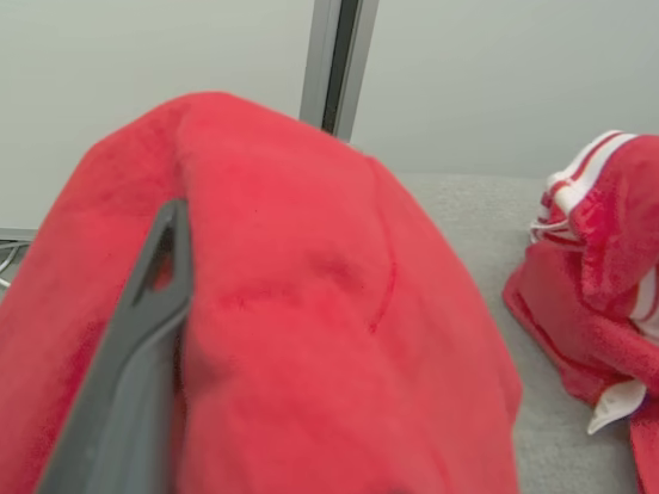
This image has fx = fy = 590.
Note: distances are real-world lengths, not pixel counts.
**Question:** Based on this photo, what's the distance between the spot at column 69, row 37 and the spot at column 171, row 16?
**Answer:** 12.6 centimeters

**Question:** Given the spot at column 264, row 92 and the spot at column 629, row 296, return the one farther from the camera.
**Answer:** the spot at column 264, row 92

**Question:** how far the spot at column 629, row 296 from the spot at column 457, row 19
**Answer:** 52.4 centimeters

